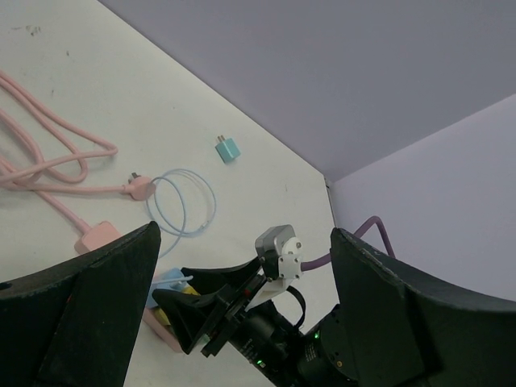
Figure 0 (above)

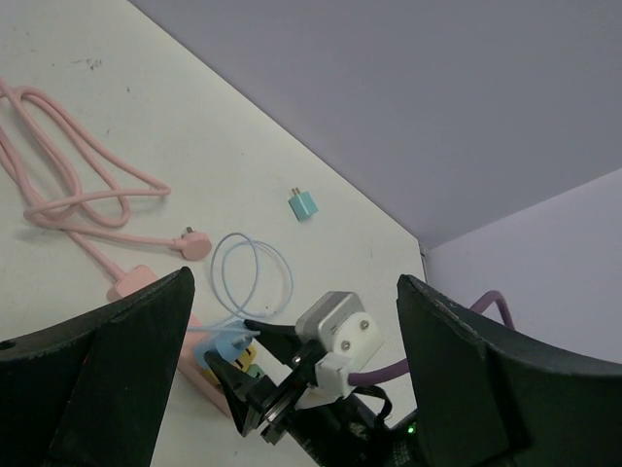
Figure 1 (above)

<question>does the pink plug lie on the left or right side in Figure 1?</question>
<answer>left</answer>
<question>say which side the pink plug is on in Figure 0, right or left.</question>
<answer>left</answer>
